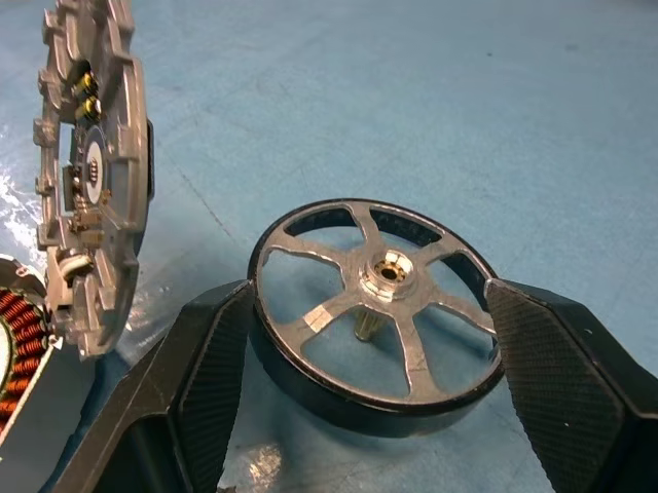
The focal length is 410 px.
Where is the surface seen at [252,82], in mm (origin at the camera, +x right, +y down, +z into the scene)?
(-47, -108, 266)

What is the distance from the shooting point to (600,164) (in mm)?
205

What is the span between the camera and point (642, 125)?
0.735 ft

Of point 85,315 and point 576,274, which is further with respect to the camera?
point 576,274

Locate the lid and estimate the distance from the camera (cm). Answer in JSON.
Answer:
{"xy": [93, 185], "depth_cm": 10.8}

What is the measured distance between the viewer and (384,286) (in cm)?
12.5

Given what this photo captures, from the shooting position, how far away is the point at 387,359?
141 mm

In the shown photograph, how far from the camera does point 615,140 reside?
218 millimetres

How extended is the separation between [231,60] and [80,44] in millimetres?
194

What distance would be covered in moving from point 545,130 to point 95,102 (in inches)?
8.61

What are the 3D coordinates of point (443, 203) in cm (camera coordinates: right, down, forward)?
(5.6, -2.0, 19.0)

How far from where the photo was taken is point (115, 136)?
90 millimetres

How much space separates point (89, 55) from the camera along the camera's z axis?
0.105 meters

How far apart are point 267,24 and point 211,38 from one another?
4.6cm

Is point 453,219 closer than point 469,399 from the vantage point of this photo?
No

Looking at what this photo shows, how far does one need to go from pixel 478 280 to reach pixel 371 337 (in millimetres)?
42

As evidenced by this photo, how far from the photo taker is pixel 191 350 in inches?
2.64

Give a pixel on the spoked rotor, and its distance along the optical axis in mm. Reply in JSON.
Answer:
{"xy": [377, 313], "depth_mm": 119}

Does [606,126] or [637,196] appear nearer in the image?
[637,196]
